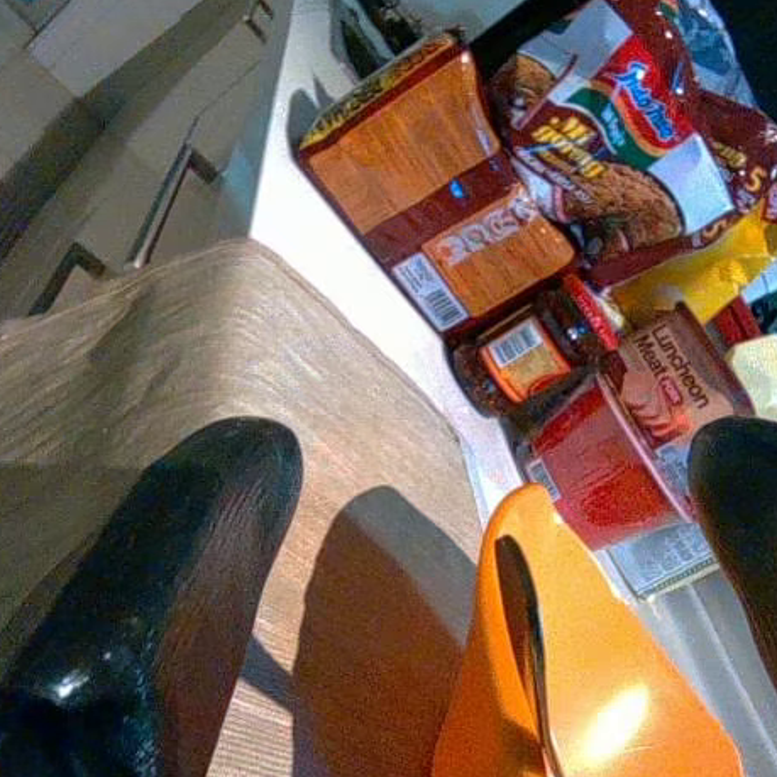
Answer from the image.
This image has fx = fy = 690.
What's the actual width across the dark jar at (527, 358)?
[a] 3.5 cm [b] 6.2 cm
b
